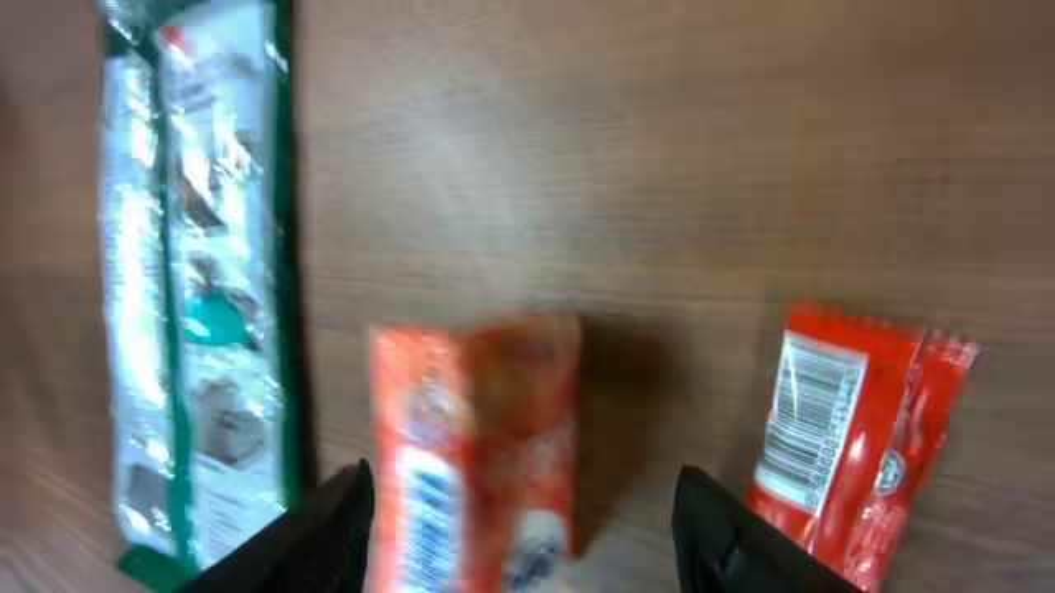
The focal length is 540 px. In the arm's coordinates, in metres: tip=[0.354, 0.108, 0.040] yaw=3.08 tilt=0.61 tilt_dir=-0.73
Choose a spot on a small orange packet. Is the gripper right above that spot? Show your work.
Small orange packet: at (473, 389)
Going straight down, the gripper lands at: (620, 416)
Gap right in the image ≈ -0.013 m
Gap up in the image ≈ 0.016 m
Image right, in the arm's axes = (cos(yaw), sin(yaw)) = (cos(3.08), sin(3.08)) = (-0.998, 0.062)
Image up, in the arm's axes = (-sin(yaw), cos(yaw)) = (-0.062, -0.998)
Move = gap right × image right + gap up × image up = -0.013 × (-0.998, 0.062) + 0.016 × (-0.062, -0.998) = (0.012, -0.017) m
Goal = tip + move = (0.354, 0.108) + (0.012, -0.017) = (0.366, 0.091) m
Distance to move = √(0.012² + (-0.017)²) = 0.021 m
Lined up (within 0.02 m)? 0.021 ≥ 0.02, so no
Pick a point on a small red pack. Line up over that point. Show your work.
Small red pack: at (869, 376)
Going straight down, the gripper lands at: (620, 416)
Gap right in the image ≈ 0.054 m
Gap up in the image ≈ 0.018 m
Image right, in the arm's axes = (cos(yaw), sin(yaw)) = (cos(3.08), sin(3.08)) = (-0.998, 0.062)
Image up, in the arm's axes = (-sin(yaw), cos(yaw)) = (-0.062, -0.998)
Move = gap right × image right + gap up × image up = 0.054 × (-0.998, 0.062) + 0.018 × (-0.062, -0.998) = (-0.055, -0.015) m
Goal = tip + move = (0.354, 0.108) + (-0.055, -0.015) = (0.299, 0.093) m
Distance to move = √((-0.055)² + (-0.015)²) = 0.057 m
Lined up before the move (within 0.02 m)? 0.057 ≥ 0.02, so no
